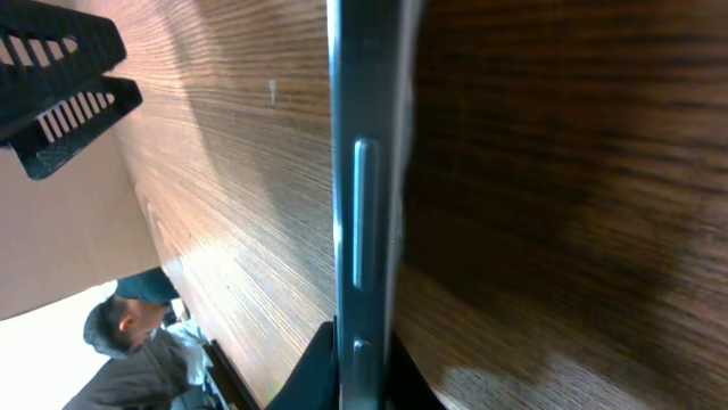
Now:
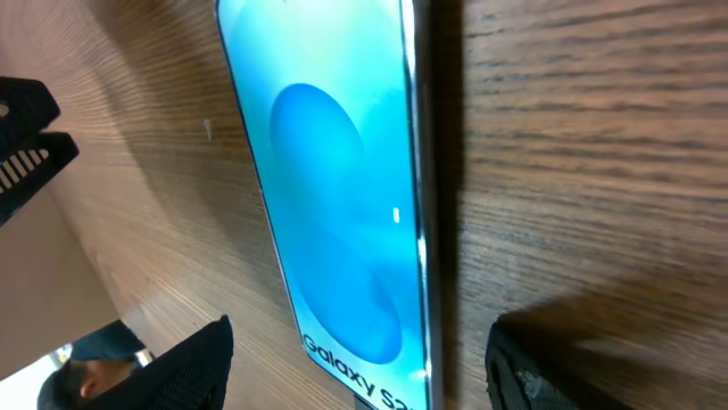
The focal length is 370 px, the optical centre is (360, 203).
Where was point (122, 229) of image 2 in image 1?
[172, 183]
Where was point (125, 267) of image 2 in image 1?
[171, 219]
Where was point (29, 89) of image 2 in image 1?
[96, 24]
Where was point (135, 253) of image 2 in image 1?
[182, 208]
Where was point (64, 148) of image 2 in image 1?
[129, 95]
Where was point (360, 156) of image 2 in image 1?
moved
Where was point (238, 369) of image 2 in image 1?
[264, 340]
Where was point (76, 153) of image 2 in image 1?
[140, 101]
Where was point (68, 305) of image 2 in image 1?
[117, 246]
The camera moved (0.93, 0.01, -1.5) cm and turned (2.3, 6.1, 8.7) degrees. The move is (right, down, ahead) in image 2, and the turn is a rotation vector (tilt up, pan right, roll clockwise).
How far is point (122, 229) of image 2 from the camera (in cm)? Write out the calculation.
Match in image 1: (172, 183)
Lens distortion: small
Corrected for the turn = (172, 183) rotated by (-2.3, -6.1, -8.7) degrees = (120, 231)
Shift in x = 120 − 122 = -2 px, too small to triangulate
Depth ≈ 36.1 cm
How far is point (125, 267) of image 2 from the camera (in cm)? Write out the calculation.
Match in image 1: (171, 219)
Lens distortion: small
Corrected for the turn = (171, 219) rotated by (-2.3, -6.1, -8.7) degrees = (124, 269)
Shift in y = 269 − 267 = 2 px, too small to triangulate
Depth ≈ 44.6 cm
